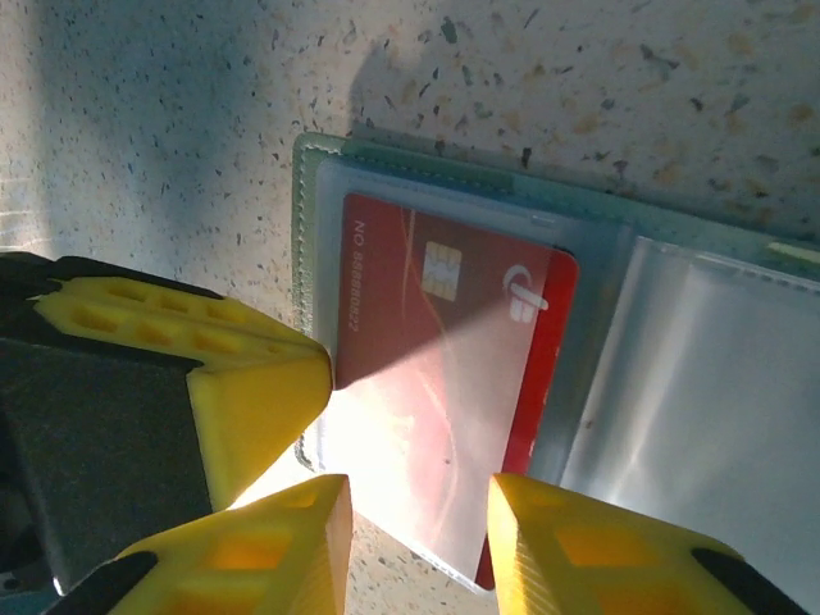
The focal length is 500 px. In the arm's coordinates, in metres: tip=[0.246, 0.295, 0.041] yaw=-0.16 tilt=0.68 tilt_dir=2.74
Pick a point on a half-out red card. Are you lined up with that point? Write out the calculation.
Half-out red card: at (454, 308)
Where the gripper would land if lowered vertically: (476, 450)
Offset right in the picture ≈ -0.005 m
Offset up in the picture ≈ 0.032 m
Picture right, in the arm's axes = (cos(yaw), sin(yaw)) = (cos(-0.16), sin(-0.16)) = (0.987, -0.159)
Picture up, in the arm's axes = (-sin(yaw), cos(yaw)) = (0.159, 0.987)
Move = offset right × picture right + offset up × picture up = -0.005 × (0.987, -0.159) + 0.032 × (0.159, 0.987) = (0.000, 0.032) m
Target = tip + move = (0.246, 0.295) + (0.000, 0.032) = (0.246, 0.327) m
Distance to move = √(0.000² + 0.032²) = 0.032 m
Lined up (within 0.02 m)? 0.032 ≥ 0.02, so no
